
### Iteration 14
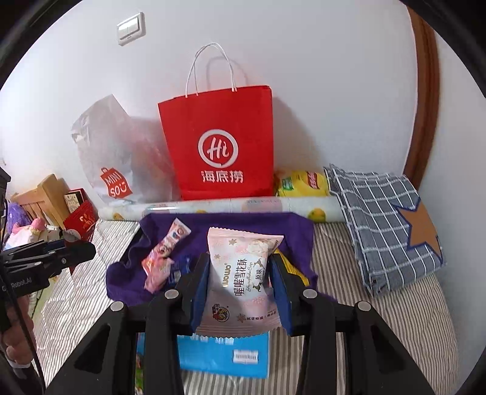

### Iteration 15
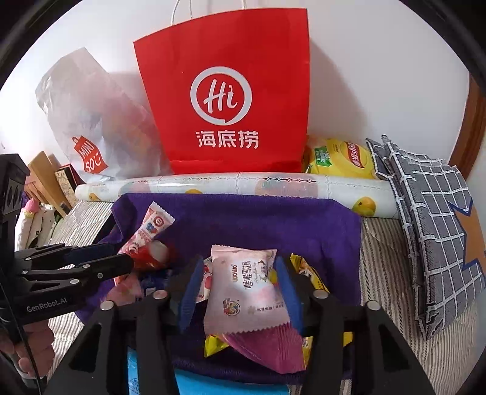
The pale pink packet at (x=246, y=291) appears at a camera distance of 10.5 cm.
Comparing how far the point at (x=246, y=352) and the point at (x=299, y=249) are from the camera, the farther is the point at (x=299, y=249).
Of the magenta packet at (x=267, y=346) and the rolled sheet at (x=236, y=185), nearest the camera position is the magenta packet.
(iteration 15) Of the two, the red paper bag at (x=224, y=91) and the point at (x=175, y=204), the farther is the point at (x=175, y=204).
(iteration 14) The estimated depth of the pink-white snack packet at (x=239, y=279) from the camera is 10.3 cm.
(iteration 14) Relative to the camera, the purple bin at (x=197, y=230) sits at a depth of 39.1 cm.
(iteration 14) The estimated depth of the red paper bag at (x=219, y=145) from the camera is 36.1 cm.
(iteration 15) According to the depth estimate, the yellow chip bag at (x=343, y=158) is 28.0 cm from the camera.
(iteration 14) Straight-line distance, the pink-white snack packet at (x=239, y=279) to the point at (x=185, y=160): 34.8 cm.
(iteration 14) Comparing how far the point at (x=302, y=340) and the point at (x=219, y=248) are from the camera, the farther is the point at (x=302, y=340).
